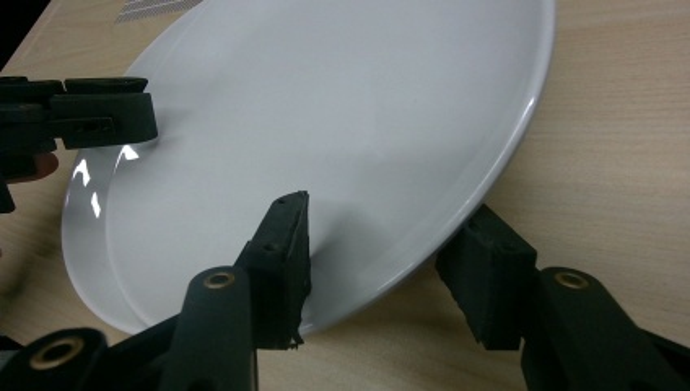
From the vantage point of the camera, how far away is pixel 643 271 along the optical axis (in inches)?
4.02

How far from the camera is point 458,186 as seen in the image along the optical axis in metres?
0.088

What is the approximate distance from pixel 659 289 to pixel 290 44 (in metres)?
0.174

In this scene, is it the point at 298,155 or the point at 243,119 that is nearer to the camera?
the point at 298,155

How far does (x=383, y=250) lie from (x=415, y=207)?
14 mm

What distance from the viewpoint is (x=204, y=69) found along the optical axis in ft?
0.653

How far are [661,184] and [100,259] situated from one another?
224mm

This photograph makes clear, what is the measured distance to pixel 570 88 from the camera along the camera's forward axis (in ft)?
0.435

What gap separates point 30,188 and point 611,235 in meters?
0.350

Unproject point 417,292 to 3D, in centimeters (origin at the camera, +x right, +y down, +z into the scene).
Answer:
(2.6, 3.4, 12.4)

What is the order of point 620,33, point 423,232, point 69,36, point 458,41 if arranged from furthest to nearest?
point 69,36 > point 620,33 > point 458,41 > point 423,232

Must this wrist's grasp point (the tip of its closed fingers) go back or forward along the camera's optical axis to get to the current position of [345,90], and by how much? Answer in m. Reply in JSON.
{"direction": "forward", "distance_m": 0.036}

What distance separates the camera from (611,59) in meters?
0.131

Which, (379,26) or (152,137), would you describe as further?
(152,137)

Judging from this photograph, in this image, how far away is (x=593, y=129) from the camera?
12.4cm

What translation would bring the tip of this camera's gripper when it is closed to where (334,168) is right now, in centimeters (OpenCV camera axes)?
(-1.2, -1.6, 1.7)

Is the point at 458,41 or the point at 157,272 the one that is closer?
the point at 458,41

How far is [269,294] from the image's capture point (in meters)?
0.071

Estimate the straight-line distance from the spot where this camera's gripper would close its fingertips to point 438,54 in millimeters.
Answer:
57

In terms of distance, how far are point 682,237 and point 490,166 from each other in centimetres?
7.0

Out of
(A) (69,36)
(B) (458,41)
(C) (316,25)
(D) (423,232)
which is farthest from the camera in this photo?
(A) (69,36)

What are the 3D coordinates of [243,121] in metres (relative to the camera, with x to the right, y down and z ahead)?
(-0.050, -0.036, 0.175)

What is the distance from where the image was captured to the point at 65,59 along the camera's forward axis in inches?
13.20

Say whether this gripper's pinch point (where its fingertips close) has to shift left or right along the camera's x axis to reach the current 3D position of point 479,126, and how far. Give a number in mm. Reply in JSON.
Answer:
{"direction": "right", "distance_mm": 26}

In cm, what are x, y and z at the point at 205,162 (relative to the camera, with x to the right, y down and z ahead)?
(-6.8, -1.6, 17.4)

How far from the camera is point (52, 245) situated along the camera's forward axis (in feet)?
0.723

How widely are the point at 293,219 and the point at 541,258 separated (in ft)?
0.272
